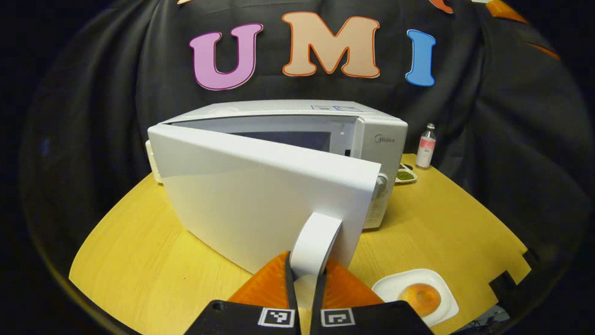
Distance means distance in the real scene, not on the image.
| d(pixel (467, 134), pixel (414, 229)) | 0.716 metres. |
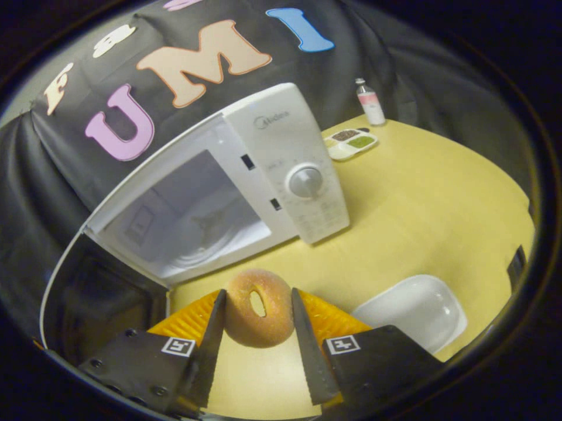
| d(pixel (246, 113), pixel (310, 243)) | 0.225 metres. |
